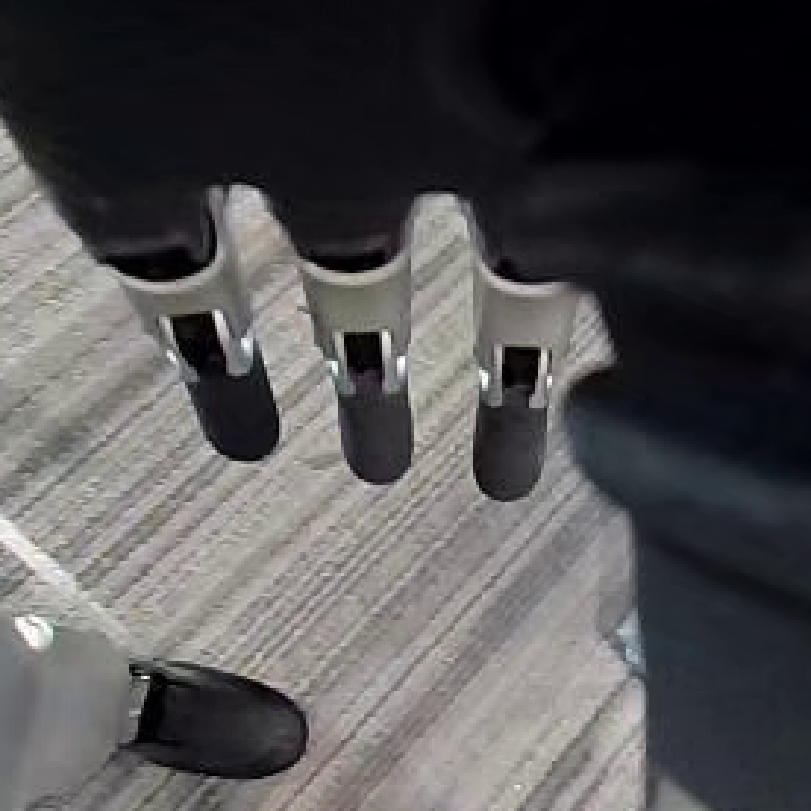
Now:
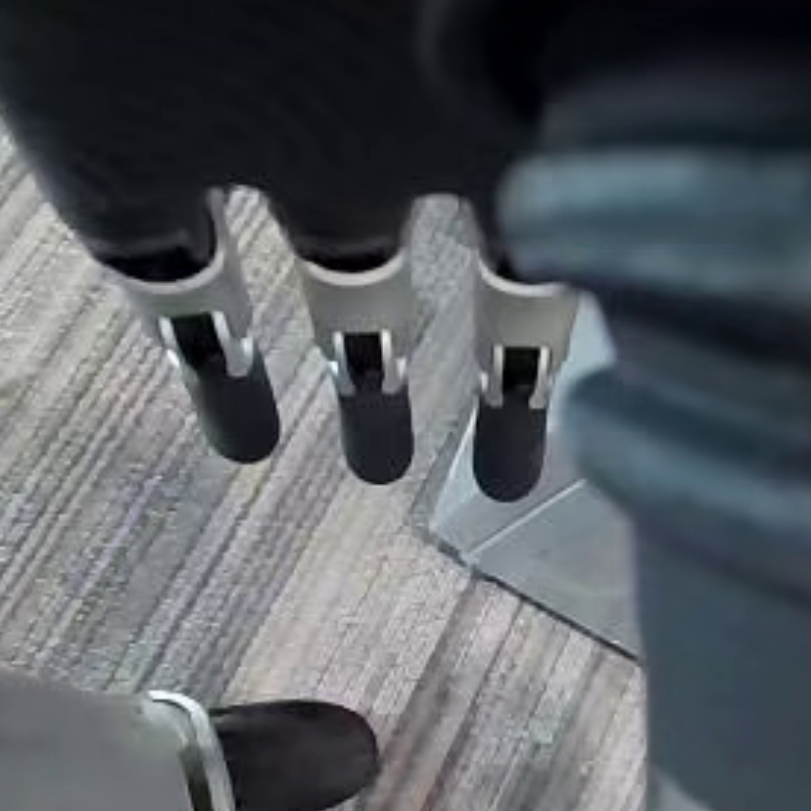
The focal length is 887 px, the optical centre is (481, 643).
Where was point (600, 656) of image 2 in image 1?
hidden
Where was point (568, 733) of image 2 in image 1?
hidden
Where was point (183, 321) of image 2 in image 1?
on the gripper
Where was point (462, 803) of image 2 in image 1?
out of view
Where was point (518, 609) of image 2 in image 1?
hidden
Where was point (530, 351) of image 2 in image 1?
on the gripper
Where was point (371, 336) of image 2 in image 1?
on the gripper
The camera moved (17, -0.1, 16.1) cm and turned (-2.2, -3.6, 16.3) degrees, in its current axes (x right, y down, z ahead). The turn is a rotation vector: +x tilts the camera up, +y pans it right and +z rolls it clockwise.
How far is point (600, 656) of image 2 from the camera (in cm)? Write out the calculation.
Match in image 1: hidden, so can't triangulate
Depth ≈ 58.3 cm
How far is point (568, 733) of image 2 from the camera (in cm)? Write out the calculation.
Match in image 1: hidden, so can't triangulate
Depth ≈ 57.0 cm
